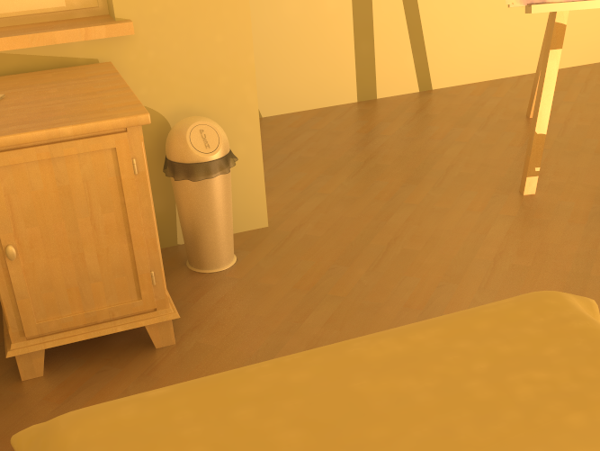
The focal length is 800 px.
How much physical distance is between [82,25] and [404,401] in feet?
5.85

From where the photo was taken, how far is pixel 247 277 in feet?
9.07

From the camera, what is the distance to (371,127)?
420 cm

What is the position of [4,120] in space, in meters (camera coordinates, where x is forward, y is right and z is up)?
(2.11, -0.77, 0.27)

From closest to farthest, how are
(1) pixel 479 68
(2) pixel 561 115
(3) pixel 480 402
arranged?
(3) pixel 480 402 → (2) pixel 561 115 → (1) pixel 479 68

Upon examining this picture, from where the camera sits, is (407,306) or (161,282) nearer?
(161,282)

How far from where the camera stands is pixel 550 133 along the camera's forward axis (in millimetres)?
3949

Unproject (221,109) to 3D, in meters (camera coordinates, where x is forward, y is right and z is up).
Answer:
(2.90, -0.28, 0.42)

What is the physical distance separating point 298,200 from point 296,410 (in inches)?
79.5

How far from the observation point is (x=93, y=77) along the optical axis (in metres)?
2.47

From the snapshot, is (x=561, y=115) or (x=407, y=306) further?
(x=561, y=115)

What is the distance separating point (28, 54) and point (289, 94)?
2.05 metres

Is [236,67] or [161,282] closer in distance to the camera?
[161,282]

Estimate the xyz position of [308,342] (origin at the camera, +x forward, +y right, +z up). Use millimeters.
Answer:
(2367, 27, -349)

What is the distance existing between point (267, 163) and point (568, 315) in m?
2.34

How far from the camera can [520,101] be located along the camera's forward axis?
4.47m

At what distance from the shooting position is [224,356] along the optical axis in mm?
2327

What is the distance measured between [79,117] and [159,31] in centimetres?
74

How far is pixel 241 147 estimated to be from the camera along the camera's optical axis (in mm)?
2978

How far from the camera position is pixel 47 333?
7.38 ft

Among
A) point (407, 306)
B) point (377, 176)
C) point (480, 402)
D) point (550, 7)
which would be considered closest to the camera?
point (480, 402)

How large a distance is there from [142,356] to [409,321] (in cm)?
81

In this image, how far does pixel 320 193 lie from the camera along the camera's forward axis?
11.2ft
